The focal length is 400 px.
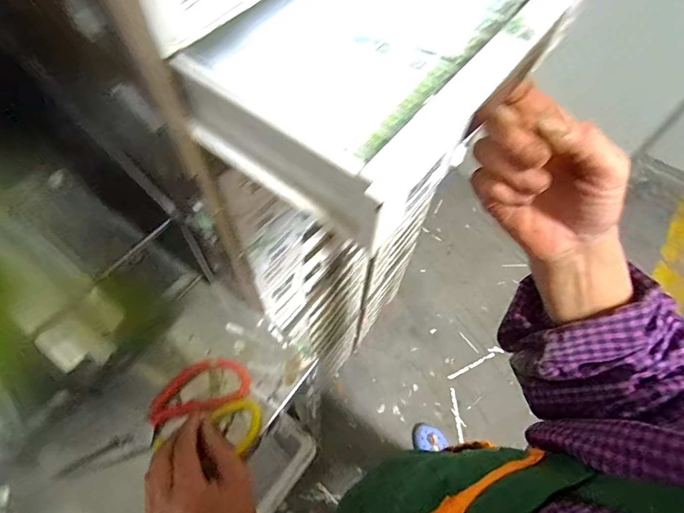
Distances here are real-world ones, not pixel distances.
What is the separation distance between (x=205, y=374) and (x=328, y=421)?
958mm

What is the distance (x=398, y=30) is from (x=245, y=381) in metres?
0.35

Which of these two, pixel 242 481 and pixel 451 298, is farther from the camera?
pixel 451 298

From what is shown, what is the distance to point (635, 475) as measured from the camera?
9.01 inches

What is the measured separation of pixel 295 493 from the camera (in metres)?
1.14

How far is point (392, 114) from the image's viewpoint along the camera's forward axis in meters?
0.25

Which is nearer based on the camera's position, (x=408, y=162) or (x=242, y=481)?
(x=408, y=162)

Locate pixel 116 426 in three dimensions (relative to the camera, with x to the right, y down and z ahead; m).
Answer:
(-0.243, 0.183, 0.423)

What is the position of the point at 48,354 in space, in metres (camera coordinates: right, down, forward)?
(-0.289, 0.097, 0.386)

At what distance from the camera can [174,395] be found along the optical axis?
1.333ft

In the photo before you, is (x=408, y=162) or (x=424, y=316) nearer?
(x=408, y=162)

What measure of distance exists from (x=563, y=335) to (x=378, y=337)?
116.6 centimetres

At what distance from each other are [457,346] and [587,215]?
1.28 meters

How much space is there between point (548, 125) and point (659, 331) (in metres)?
0.20

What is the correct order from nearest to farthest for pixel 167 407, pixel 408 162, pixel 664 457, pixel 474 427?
1. pixel 408 162
2. pixel 664 457
3. pixel 167 407
4. pixel 474 427

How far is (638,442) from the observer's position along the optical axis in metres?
0.24

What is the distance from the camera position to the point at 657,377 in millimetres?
308

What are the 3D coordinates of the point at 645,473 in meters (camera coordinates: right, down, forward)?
(0.170, 0.121, 0.225)

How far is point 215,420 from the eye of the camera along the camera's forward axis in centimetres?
39.7

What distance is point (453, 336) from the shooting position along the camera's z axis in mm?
1478

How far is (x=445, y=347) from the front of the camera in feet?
4.80

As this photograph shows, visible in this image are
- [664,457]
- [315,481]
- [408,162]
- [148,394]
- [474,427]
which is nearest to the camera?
[408,162]

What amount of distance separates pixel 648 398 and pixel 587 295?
9.1cm
